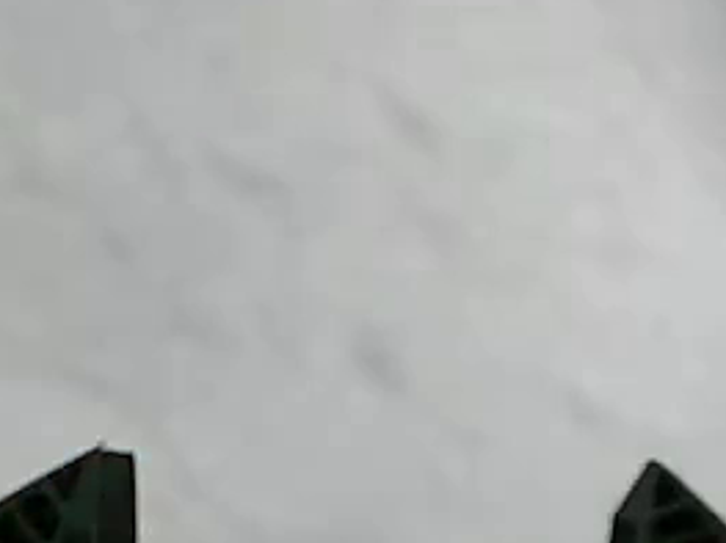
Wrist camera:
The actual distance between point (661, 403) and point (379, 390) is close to 3.9 cm.
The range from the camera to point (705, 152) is 17.3 cm.
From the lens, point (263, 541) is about 18.1 cm away.
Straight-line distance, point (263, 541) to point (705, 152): 8.1 cm.
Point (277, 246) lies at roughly 17.0 cm from the camera.
